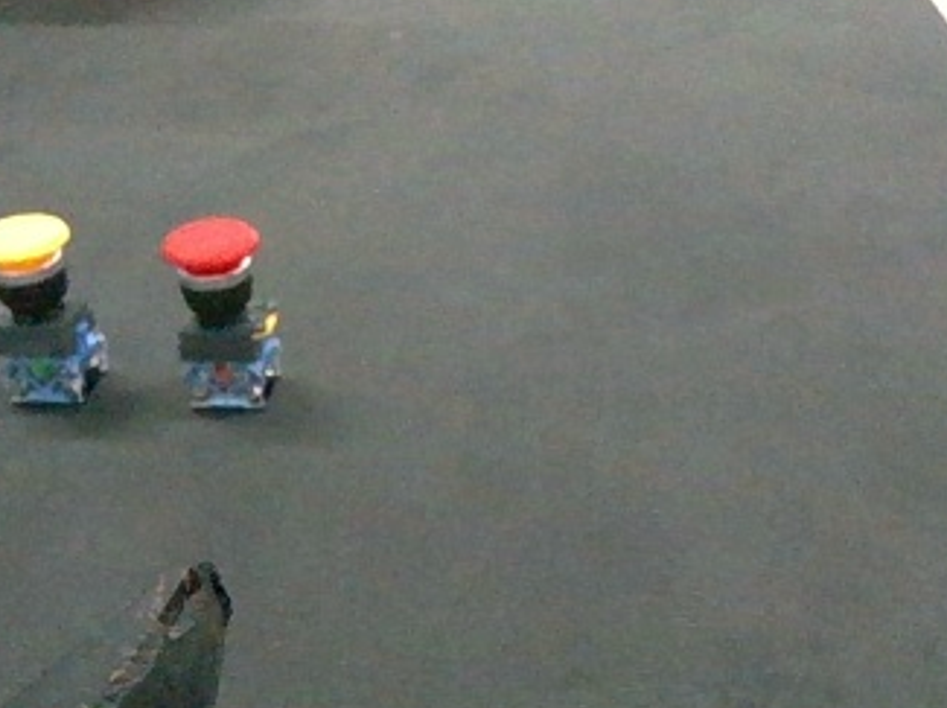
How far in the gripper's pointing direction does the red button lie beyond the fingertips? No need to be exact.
35 centimeters
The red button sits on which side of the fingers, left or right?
left
